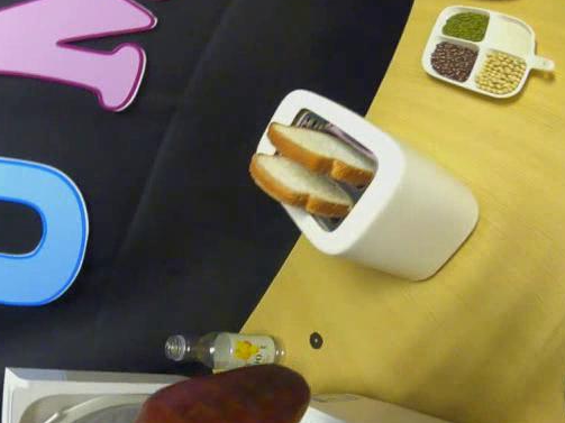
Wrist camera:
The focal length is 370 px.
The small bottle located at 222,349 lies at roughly 47.2 cm from the camera.
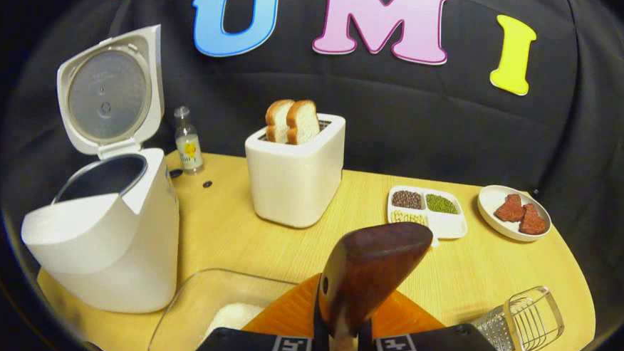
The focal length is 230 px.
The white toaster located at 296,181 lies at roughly 32.7 cm from the camera.
